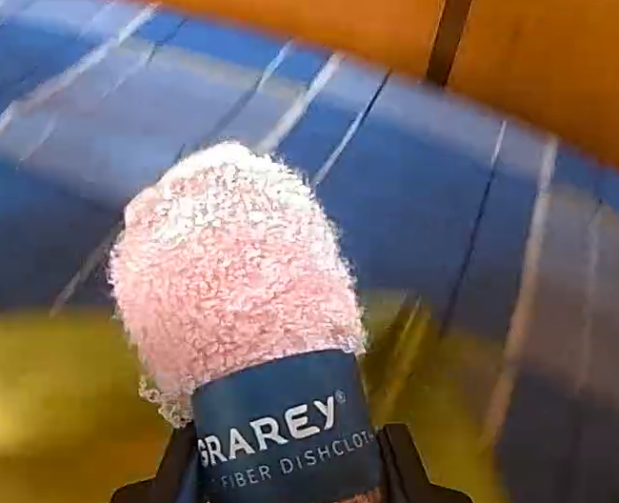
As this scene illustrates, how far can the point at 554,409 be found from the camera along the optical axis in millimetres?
256

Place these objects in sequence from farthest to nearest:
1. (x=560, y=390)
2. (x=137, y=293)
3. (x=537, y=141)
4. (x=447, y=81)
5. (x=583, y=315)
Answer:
1. (x=447, y=81)
2. (x=537, y=141)
3. (x=583, y=315)
4. (x=560, y=390)
5. (x=137, y=293)

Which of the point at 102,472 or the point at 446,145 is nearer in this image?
the point at 102,472

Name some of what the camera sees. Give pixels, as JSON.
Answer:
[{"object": "dark blue paper band", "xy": [287, 435]}]

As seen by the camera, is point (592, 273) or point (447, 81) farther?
point (447, 81)

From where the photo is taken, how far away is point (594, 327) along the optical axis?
0.964ft

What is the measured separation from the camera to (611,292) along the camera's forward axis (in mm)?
313

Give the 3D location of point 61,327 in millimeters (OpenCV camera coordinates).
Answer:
(-93, 28, 206)

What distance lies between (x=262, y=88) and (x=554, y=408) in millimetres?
283

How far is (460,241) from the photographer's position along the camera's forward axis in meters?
0.324

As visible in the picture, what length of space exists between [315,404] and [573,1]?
1.240 ft

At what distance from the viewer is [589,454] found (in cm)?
24.1

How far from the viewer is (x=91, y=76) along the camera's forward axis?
398 millimetres

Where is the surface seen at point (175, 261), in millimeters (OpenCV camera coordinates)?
(-28, 2, 121)

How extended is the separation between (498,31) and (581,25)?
0.064 m

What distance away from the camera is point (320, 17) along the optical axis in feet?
1.486

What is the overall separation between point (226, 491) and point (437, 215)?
0.258 metres

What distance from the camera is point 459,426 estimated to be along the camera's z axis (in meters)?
0.195
